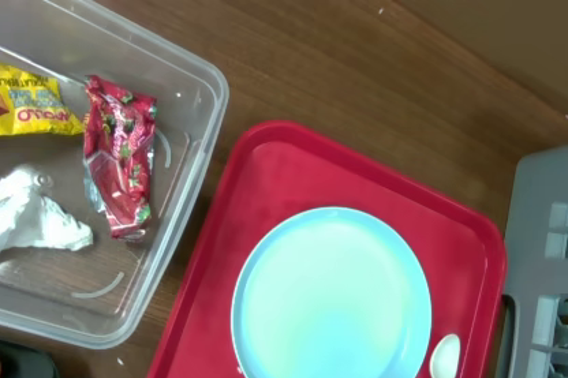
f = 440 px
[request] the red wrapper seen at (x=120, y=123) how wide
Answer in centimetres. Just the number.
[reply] 4.5
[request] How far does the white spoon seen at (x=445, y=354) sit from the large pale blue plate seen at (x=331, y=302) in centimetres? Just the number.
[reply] 12.7
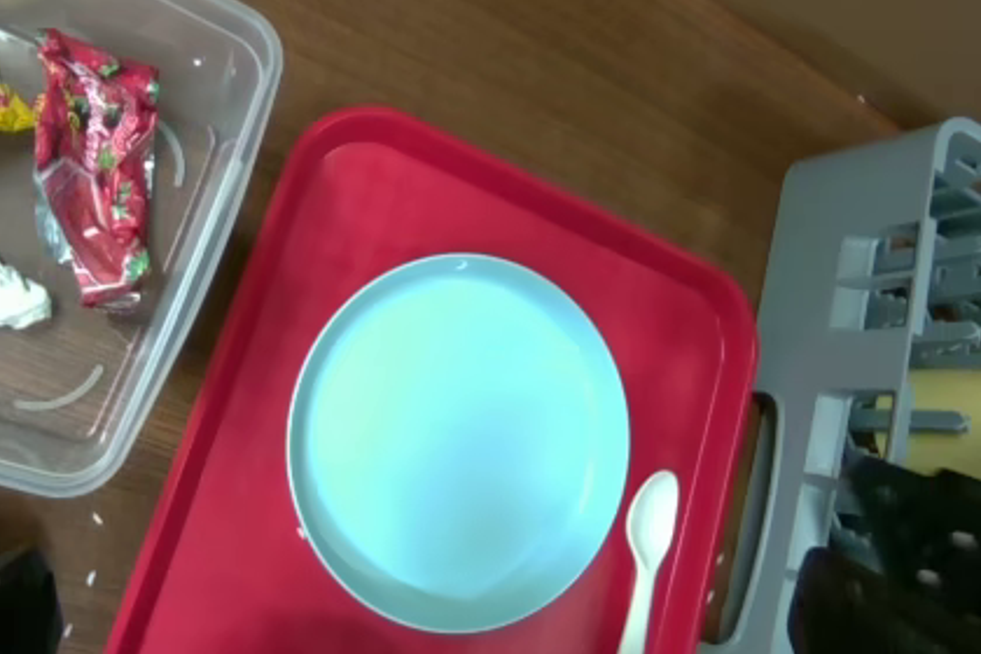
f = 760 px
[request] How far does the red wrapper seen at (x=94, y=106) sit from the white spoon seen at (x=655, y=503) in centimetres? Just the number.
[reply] 34.7
